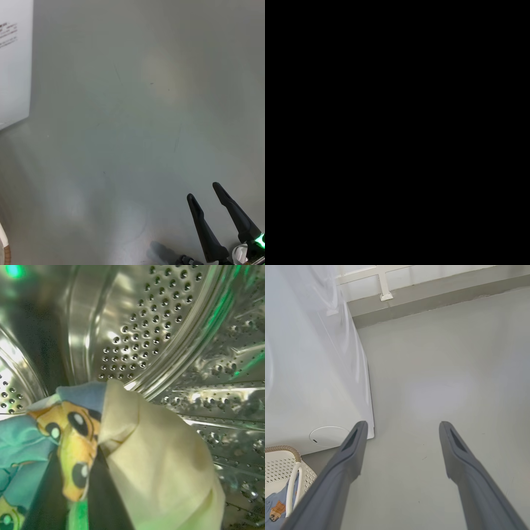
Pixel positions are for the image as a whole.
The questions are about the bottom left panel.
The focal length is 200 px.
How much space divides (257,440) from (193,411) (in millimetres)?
84

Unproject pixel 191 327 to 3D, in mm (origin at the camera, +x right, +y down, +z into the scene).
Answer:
(82, -99, 311)

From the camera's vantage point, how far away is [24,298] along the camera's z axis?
21.2 cm

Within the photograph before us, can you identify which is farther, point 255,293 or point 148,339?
point 148,339

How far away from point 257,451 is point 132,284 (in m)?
0.23

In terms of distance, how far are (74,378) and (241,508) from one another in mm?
239

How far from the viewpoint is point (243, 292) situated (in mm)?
272

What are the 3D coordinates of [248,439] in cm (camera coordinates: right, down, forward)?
(11.8, 4.4, 24.1)

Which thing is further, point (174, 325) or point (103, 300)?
point (174, 325)

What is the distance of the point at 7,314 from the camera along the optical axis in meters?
0.22

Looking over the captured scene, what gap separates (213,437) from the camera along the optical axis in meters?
0.27

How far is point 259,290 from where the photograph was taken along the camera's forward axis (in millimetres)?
255

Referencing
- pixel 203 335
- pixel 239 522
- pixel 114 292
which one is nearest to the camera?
pixel 239 522

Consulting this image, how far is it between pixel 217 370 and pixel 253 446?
0.338ft

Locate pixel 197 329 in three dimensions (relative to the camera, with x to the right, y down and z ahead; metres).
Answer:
(0.089, -0.095, 0.310)

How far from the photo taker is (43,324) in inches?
9.40

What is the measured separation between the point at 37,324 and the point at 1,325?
0.152 ft

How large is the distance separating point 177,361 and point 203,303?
0.276 ft

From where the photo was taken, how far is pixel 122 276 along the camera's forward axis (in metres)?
0.24

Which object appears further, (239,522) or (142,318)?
(142,318)

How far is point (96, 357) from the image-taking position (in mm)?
302

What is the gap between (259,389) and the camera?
247 mm

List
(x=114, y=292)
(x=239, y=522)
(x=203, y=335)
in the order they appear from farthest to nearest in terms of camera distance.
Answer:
(x=203, y=335) → (x=114, y=292) → (x=239, y=522)
